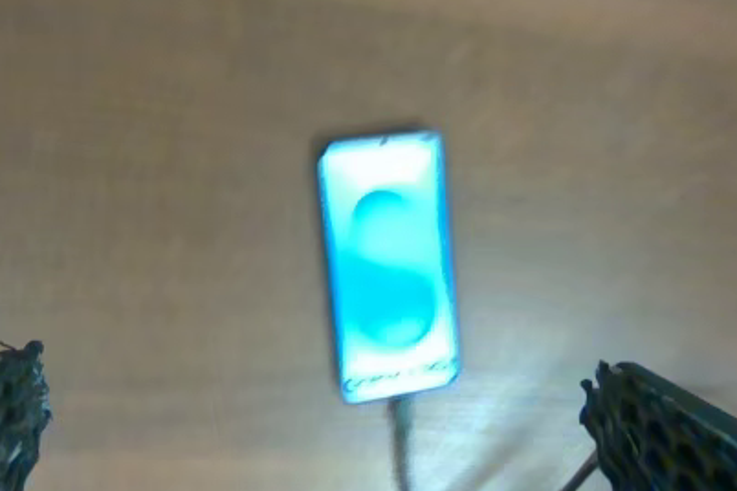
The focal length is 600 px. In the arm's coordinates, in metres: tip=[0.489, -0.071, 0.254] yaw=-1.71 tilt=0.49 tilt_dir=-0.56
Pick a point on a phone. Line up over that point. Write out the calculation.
Phone: pixel (378, 171)
Going straight down, the gripper lands at: (230, 229)
Offset right in the image ≈ 0.086 m
Offset up in the image ≈ 0.035 m
Image right, in the arm's axes = (cos(yaw), sin(yaw)) = (cos(-1.71), sin(-1.71)) = (-0.139, -0.990)
Image up, in the arm's axes = (-sin(yaw), cos(yaw)) = (0.990, -0.139)
Move = offset right * image right + offset up * image up = 0.086 * (-0.139, -0.990) + 0.035 * (0.990, -0.139) = (0.023, -0.090) m
New position = tip + move = (0.489, -0.071) + (0.023, -0.090) = (0.512, -0.161) m
Length of the move = sqrt(0.023^2 + (-0.090)^2) = 0.093 m
Lined up already (within 0.02 m)? 0.093 >= 0.02, so no
